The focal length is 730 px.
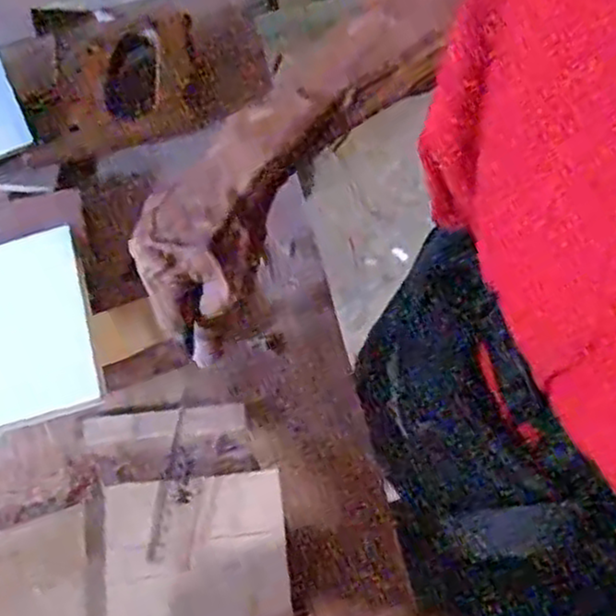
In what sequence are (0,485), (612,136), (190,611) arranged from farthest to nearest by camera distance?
1. (0,485)
2. (190,611)
3. (612,136)

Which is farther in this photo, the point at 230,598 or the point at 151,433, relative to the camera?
the point at 151,433

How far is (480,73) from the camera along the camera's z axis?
33.2 cm

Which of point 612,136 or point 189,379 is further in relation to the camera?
point 189,379

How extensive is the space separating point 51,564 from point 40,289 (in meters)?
0.187

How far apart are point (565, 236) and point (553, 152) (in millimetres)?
38

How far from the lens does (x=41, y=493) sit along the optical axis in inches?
19.07

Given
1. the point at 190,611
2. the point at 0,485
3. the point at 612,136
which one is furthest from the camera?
the point at 0,485

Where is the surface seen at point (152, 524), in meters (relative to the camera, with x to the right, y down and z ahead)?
(-0.097, 0.134, 0.442)

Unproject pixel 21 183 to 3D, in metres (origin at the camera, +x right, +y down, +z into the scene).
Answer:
(-0.220, -0.094, 0.556)

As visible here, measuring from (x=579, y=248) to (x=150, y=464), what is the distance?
30.1cm

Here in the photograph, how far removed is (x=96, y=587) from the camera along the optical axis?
44.0 cm

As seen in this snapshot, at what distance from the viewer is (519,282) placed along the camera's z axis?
1.149 ft

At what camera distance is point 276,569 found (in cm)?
42.5

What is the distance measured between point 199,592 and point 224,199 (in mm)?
231

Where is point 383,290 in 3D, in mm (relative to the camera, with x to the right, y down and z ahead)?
(137, -29, 1380)

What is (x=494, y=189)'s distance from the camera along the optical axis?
1.155 ft

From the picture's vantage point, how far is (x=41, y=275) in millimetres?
512

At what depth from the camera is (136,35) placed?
591 mm

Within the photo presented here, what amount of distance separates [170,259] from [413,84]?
6.78 inches

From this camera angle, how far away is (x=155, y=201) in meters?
0.460

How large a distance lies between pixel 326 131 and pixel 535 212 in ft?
0.455
